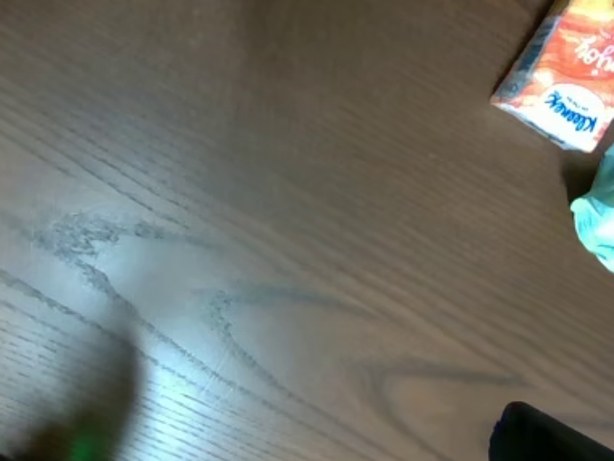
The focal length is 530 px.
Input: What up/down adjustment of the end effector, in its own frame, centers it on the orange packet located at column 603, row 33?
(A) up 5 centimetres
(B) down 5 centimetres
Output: A
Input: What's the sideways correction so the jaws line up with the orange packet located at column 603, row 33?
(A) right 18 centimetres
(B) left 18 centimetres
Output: A
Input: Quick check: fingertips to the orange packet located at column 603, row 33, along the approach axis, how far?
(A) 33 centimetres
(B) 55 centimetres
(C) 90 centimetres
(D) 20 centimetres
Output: D
